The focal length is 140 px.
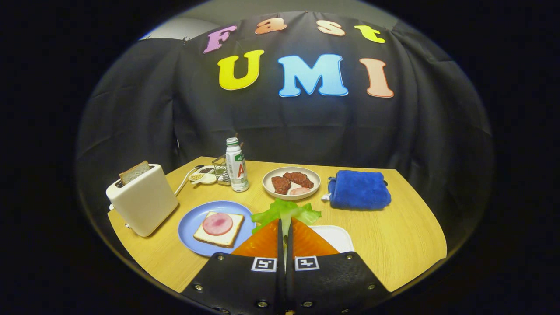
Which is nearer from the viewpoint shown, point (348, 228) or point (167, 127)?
point (348, 228)

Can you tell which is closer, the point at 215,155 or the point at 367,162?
the point at 367,162

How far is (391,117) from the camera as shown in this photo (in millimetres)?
551

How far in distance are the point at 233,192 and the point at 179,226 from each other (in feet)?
0.87

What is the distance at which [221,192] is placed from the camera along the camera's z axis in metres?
0.46

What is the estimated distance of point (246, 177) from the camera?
48.6 cm

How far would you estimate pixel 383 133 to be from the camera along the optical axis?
0.60 metres

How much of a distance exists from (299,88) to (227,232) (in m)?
0.74

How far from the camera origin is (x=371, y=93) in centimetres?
53.8

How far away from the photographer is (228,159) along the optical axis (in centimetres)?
43.1

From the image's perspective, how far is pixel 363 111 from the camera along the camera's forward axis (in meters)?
0.59

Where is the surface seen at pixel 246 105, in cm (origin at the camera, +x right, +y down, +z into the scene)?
(-20.8, -35.0, 71.7)

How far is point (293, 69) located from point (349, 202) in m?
0.73

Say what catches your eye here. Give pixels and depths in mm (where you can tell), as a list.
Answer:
- white tray [339,236]: 242 mm
- leafy greens [286,211]
- worktop [393,236]
- round pink ham slice [217,223]: 274 mm

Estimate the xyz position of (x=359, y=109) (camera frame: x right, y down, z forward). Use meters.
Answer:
(0.380, -0.294, 0.590)

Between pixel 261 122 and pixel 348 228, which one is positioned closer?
pixel 348 228

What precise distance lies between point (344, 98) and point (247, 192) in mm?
655

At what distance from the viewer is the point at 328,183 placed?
0.50 meters
